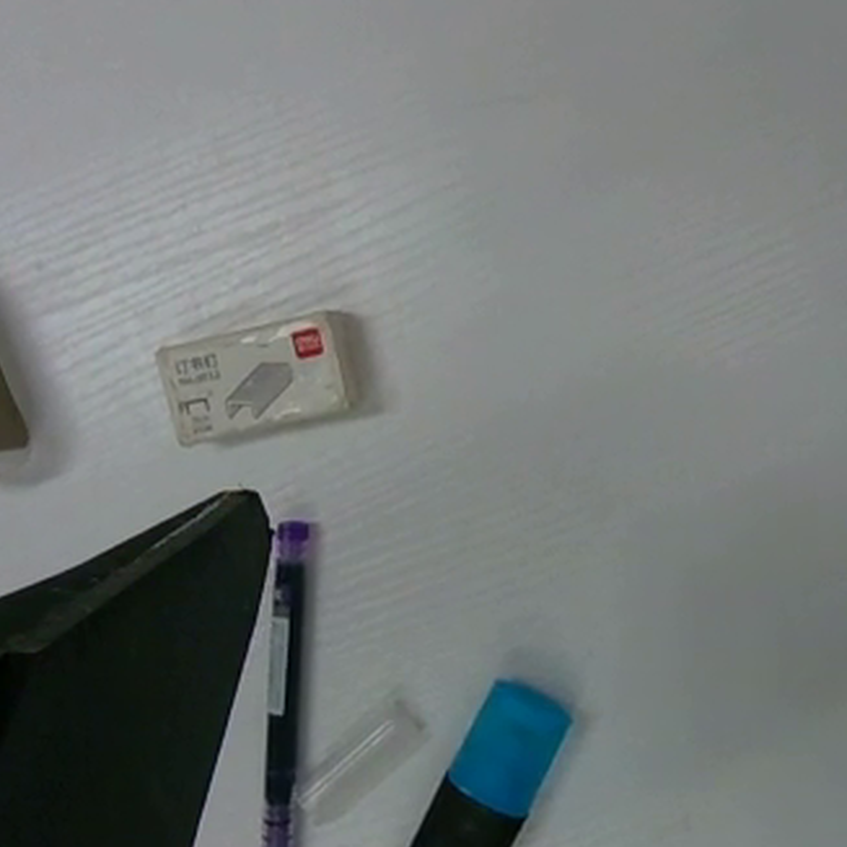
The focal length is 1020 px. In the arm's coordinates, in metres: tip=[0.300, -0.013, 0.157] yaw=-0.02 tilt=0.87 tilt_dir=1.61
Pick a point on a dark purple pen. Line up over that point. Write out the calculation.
Dark purple pen: pixel (291, 534)
Spot straight below the gripper: (604, 448)
Error right in the image ≈ -0.096 m
Error up in the image ≈ -0.026 m
Image right, in the arm's axes = (cos(yaw), sin(yaw)) = (cos(-0.02), sin(-0.02)) = (1.000, -0.020)
Image up, in the arm's axes = (-sin(yaw), cos(yaw)) = (0.020, 1.000)
Move = error right * image right + error up * image up = -0.096 * (1.000, -0.020) + (-0.026) * (0.020, 1.000) = (-0.097, -0.024) m
New position = tip + move = (0.300, -0.013) + (-0.097, -0.024) = (0.203, -0.037) m
Length of the move = sqrt((-0.097)^2 + (-0.024)^2) = 0.100 m
Lined up to begin with (within 0.02 m)? 0.100 >= 0.02, so no
